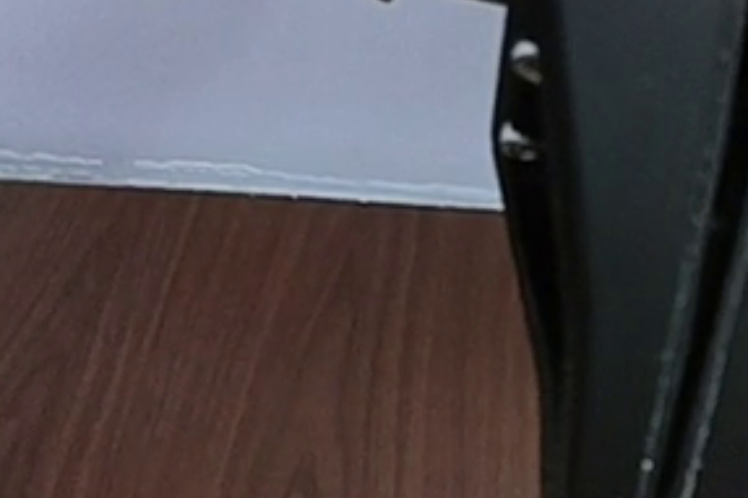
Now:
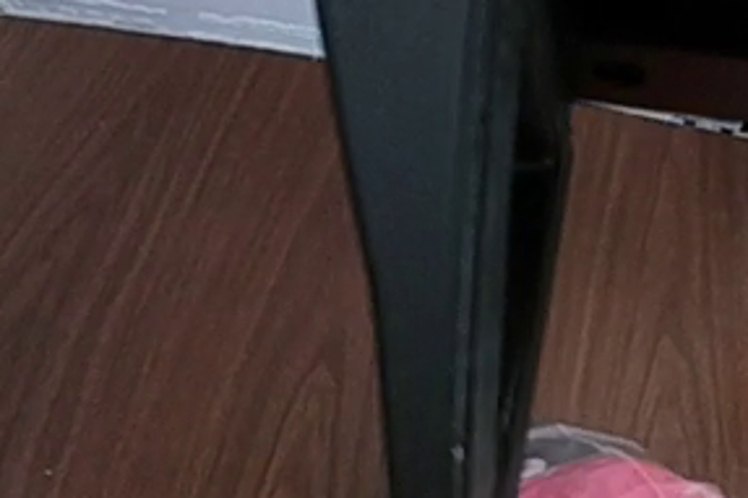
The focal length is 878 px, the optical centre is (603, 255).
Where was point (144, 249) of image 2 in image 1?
[110, 396]
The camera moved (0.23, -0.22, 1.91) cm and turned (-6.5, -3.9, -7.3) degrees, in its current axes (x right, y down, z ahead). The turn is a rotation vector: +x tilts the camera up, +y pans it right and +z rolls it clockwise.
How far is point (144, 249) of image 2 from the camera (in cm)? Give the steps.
Same point in image 1: (110, 396)
Lens distortion: too large to triangulate
Estimated depth: about 47.5 cm
